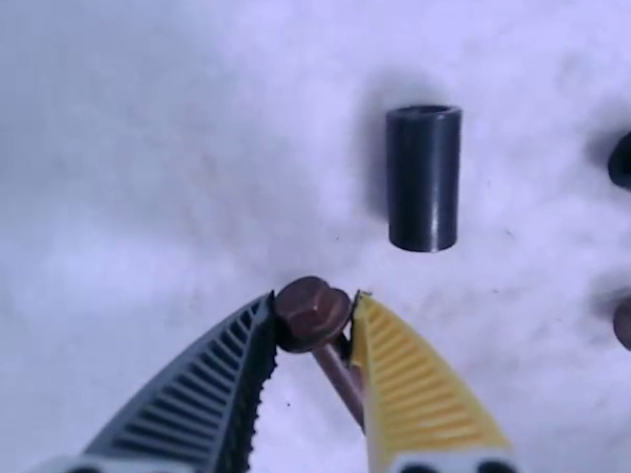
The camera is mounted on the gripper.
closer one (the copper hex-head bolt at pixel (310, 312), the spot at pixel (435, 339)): The copper hex-head bolt at pixel (310, 312).
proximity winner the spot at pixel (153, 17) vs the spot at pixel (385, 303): The spot at pixel (153, 17).
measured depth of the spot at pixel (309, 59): 12 cm.
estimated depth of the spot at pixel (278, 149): 13 cm.
